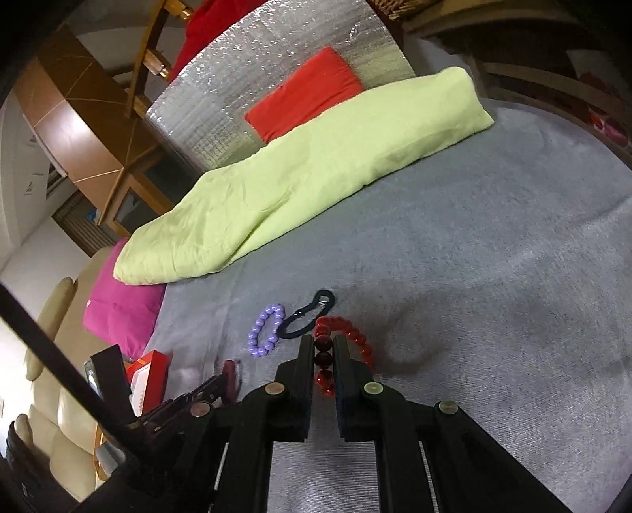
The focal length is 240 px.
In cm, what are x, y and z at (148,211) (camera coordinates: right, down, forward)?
(-76.4, -29.5, 85.6)

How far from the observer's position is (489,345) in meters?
0.13

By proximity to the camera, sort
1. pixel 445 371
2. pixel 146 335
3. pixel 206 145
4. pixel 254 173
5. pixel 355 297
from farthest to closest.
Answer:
pixel 206 145 > pixel 146 335 > pixel 254 173 > pixel 355 297 > pixel 445 371

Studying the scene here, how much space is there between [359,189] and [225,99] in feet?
2.57

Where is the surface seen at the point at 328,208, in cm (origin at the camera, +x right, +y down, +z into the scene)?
(1.2, -10.1, 34.6)

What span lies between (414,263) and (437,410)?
15.8 cm

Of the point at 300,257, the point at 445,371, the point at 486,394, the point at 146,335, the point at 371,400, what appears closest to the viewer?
the point at 371,400

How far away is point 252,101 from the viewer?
70.3 centimetres

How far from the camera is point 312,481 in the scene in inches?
5.13

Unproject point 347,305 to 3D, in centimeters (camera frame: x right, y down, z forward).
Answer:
(2.4, 2.5, 21.9)

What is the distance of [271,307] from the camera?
272 millimetres

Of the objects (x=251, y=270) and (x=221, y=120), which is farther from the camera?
(x=221, y=120)

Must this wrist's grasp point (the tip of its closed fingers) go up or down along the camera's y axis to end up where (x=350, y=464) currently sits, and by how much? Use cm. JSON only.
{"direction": "down", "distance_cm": 8.9}

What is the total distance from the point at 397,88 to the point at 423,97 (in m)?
0.05

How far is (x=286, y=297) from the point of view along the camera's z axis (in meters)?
0.28

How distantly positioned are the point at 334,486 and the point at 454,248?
0.21 m

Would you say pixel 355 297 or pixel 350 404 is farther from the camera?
pixel 355 297

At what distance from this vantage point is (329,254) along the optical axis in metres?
0.28

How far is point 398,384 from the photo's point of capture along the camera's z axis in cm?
14.9

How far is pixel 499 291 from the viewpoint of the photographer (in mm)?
142

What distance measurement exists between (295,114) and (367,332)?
760mm

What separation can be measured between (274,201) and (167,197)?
778mm

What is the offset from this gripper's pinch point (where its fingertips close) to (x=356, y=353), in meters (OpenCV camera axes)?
(0.022, 0.012, 0.021)

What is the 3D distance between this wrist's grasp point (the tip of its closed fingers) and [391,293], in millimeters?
94

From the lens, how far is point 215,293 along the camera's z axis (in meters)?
0.41

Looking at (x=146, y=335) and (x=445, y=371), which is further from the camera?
(x=146, y=335)

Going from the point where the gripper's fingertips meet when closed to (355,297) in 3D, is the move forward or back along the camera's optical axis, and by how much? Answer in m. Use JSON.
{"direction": "forward", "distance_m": 0.089}
